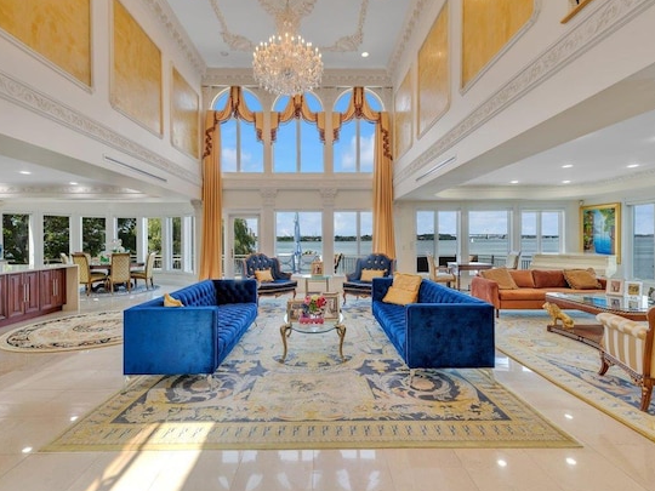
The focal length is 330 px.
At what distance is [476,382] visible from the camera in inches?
136

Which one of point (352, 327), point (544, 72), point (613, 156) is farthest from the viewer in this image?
point (613, 156)

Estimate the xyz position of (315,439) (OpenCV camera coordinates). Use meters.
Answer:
(-0.09, 1.46, 2.49)

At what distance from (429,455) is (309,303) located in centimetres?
223

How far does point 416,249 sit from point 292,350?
6.67 metres

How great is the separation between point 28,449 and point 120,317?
4407mm

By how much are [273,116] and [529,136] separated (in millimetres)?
7263

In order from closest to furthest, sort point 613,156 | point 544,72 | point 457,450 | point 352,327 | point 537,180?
point 457,450
point 544,72
point 352,327
point 613,156
point 537,180

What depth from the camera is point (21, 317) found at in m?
5.98

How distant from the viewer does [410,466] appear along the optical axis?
221 centimetres

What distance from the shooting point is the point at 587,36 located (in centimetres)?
257

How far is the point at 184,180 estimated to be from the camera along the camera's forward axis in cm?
787

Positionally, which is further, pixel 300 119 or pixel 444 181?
pixel 300 119

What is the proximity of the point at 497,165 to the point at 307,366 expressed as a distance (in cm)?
387

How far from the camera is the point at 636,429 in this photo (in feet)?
8.54

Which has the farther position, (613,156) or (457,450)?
(613,156)

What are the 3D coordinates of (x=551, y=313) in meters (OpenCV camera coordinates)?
(3.45, 1.05, 5.14)

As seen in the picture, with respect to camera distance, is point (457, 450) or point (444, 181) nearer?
point (457, 450)

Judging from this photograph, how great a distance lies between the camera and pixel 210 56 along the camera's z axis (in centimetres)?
822

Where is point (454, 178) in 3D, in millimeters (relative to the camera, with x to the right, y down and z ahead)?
(2239, -1182, 5858)

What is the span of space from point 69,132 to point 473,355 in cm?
546

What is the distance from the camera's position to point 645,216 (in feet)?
29.7

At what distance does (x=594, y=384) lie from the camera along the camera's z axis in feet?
11.2
